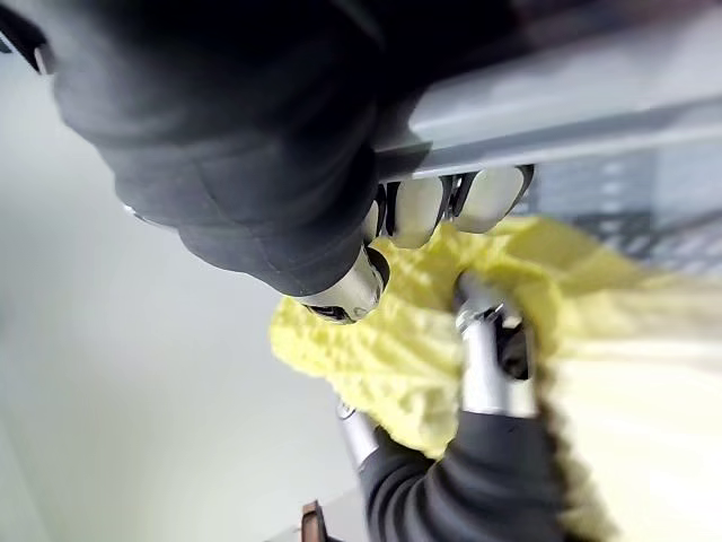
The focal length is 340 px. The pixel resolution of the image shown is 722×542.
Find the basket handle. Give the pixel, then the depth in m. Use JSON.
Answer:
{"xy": [586, 102], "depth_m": 0.055}

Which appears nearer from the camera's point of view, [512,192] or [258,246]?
[258,246]

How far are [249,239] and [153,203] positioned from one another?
0.060 ft

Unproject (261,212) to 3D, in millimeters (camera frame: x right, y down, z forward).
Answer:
(-16, -13, 62)

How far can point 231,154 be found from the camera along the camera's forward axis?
0.05 m

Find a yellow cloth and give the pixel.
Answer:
[385,350]

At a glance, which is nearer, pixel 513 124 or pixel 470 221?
pixel 513 124

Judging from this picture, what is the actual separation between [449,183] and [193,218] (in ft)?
0.21

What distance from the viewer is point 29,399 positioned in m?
1.13

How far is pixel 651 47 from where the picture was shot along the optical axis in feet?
0.15

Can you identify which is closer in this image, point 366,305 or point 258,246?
point 258,246

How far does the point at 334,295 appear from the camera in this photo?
4.04 inches

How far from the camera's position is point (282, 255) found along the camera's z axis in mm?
74

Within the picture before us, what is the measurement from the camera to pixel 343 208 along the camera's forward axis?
6.9 centimetres

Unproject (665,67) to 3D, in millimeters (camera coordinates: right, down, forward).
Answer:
(45, -31, 48)

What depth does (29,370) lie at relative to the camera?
1.12 metres

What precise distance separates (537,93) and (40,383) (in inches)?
61.76

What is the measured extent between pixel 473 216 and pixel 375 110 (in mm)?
55

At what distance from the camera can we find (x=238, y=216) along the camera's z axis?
0.06 m
